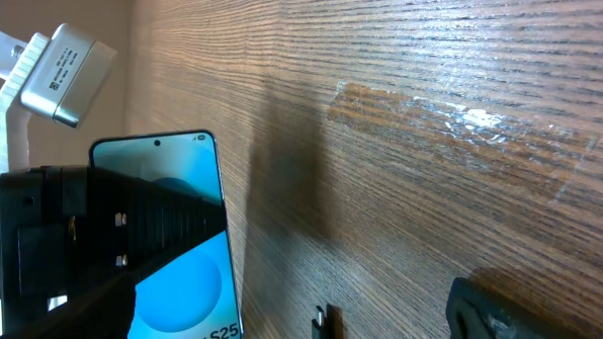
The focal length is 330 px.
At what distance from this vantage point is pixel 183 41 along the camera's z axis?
335mm

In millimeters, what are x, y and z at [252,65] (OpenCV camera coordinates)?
(-31, -66, 209)

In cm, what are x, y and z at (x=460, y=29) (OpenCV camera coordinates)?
(4.8, -4.2, 9.9)

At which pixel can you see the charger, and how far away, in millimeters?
[321,330], 143 millimeters

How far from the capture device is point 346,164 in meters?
0.138

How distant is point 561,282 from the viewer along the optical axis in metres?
0.079

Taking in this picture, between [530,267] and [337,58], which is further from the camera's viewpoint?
[337,58]

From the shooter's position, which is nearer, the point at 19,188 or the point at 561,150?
the point at 561,150

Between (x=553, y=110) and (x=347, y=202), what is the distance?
0.077m

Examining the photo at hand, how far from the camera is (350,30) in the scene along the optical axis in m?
0.138

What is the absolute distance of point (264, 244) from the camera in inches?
7.67

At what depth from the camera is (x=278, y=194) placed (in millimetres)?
182

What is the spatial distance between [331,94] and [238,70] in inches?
4.08

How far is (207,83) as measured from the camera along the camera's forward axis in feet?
0.901

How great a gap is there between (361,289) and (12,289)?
13.0cm

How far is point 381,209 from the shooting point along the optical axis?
123 millimetres

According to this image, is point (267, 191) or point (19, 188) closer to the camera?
point (19, 188)

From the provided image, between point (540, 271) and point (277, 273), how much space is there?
5.06 inches
